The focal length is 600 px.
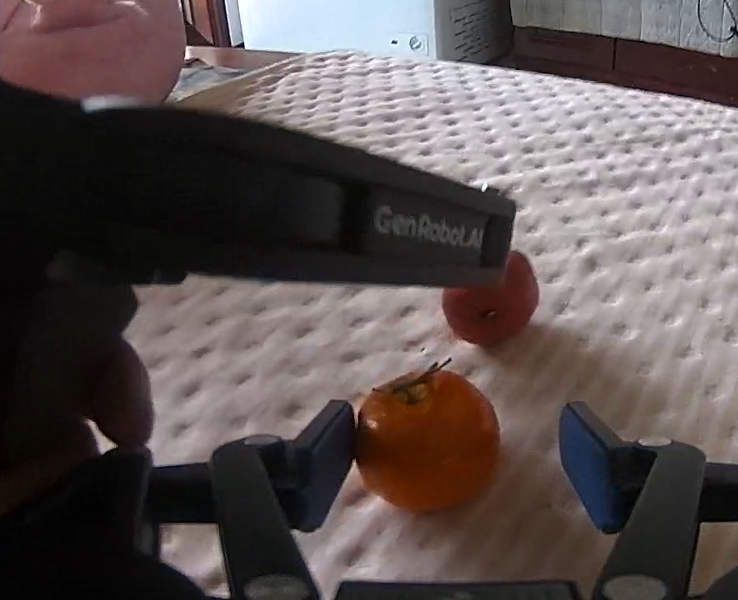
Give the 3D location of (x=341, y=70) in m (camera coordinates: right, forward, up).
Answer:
(-0.027, 0.488, 0.192)

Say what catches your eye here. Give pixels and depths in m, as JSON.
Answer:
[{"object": "orange", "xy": [428, 448], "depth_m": 0.142}, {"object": "red fruit", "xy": [491, 308], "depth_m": 0.199}]

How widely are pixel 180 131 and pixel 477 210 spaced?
57 mm

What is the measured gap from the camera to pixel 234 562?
0.065 metres

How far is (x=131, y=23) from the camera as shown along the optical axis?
0.376 m

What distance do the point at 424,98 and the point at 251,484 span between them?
0.375m

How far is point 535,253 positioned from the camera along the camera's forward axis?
0.832 ft

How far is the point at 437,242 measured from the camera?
0.103 meters

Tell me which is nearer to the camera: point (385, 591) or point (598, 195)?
point (385, 591)

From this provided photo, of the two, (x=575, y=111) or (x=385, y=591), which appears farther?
(x=575, y=111)

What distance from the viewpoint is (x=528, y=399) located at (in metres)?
0.189

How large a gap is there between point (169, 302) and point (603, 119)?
27.7 centimetres

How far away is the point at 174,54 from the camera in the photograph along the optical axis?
0.420 meters

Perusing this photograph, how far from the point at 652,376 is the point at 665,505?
0.130m

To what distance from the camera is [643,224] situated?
0.260m

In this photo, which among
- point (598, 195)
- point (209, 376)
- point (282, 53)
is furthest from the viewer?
point (282, 53)

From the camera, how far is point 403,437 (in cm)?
14.4

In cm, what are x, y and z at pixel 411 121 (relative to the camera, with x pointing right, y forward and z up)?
(2.6, 38.0, 11.4)
